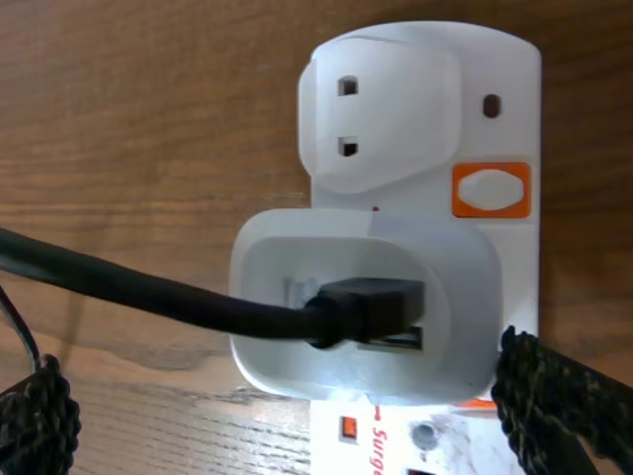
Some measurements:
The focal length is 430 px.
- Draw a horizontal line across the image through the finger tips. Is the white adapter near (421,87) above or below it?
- The white adapter near (421,87) appears above the finger tips in the image.
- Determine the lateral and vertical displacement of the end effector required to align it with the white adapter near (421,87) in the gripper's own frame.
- Go 4.3 cm to the right and 5.9 cm up.
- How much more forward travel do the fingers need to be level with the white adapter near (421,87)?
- 5.7 cm from the fingertips.
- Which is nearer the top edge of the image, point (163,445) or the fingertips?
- The fingertips are closer to the top edge than point (163,445).
